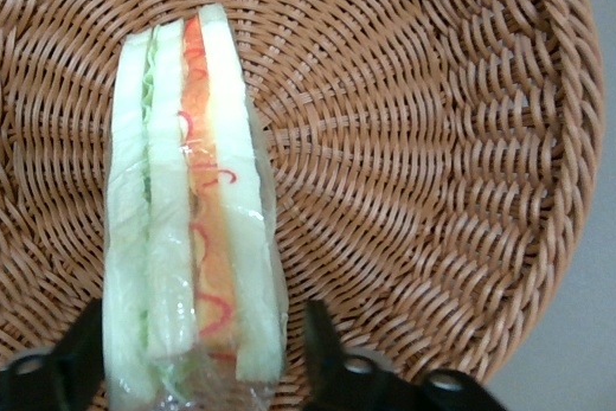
Before grasping the wrapped sandwich near (x=196, y=225), what lateral and vertical alignment move is needed?
Answer: Left 0.2cm and up 4.1cm.
